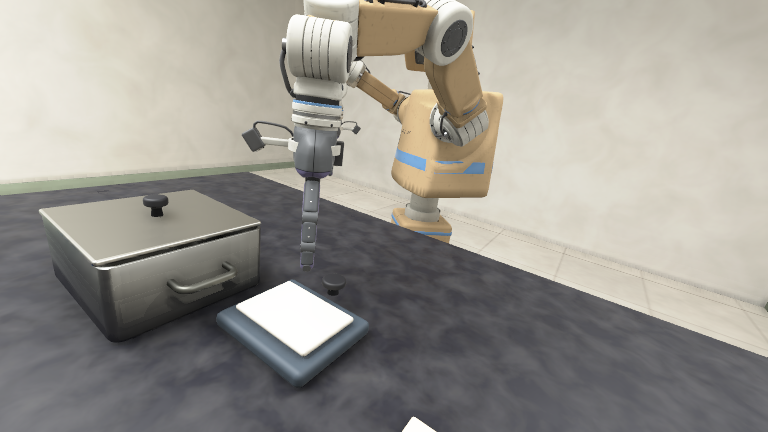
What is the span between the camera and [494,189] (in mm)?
3428

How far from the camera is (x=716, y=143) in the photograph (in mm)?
2433

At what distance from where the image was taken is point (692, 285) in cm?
267.4

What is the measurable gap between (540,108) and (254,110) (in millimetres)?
3351

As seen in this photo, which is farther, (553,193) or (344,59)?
(553,193)

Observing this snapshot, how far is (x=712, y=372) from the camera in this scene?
0.467 metres

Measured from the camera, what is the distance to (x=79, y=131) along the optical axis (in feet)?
9.307

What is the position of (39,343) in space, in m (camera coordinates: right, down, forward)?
(-0.385, 0.143, 0.360)

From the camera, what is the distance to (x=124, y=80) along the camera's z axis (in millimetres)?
2990

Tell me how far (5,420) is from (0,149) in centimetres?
351.5

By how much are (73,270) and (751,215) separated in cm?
371.6

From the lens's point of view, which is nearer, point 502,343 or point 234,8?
point 502,343

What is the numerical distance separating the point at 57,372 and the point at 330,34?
1.479 ft

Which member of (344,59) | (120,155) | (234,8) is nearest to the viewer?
(344,59)

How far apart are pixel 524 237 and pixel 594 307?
9.410 ft

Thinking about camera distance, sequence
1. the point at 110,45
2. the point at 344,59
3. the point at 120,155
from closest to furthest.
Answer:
the point at 344,59
the point at 110,45
the point at 120,155

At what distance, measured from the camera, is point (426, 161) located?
0.916 metres

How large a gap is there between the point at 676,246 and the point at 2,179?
5481 mm

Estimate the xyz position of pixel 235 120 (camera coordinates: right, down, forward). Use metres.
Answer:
(-1.833, -1.179, 3.977)

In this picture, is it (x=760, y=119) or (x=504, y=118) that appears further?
(x=504, y=118)

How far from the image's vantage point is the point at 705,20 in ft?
7.679

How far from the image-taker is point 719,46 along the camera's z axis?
7.636 feet

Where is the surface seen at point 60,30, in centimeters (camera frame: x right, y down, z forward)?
(-258.4, -148.2, 257.4)
